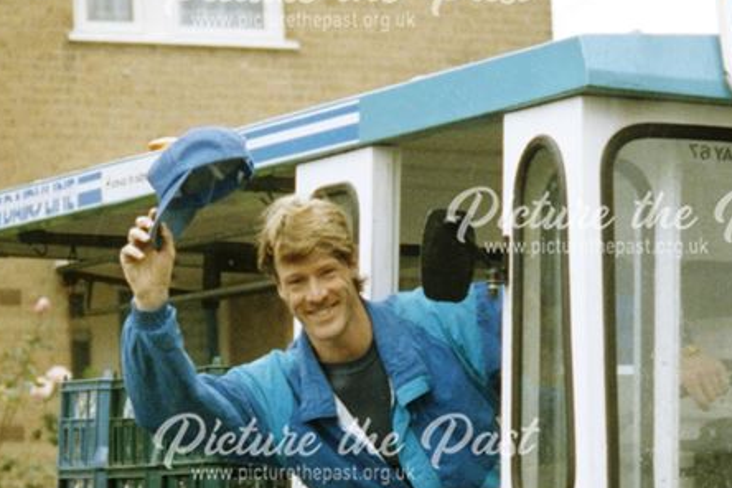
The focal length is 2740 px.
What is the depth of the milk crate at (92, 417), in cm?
873.4
